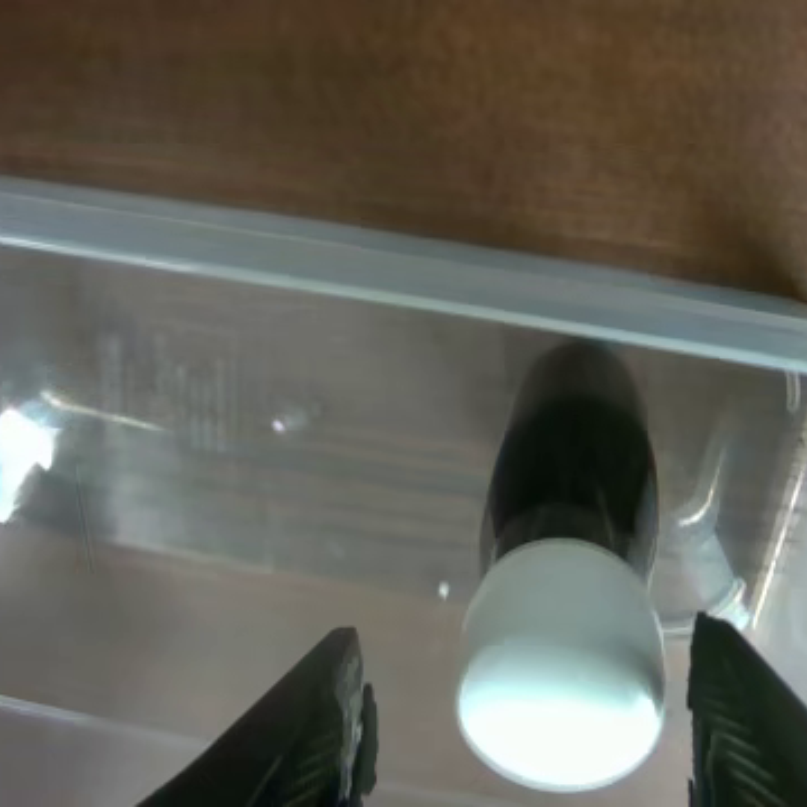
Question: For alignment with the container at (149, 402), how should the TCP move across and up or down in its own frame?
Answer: 4.3in left, 0.9in down

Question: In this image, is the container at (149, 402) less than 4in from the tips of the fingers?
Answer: No

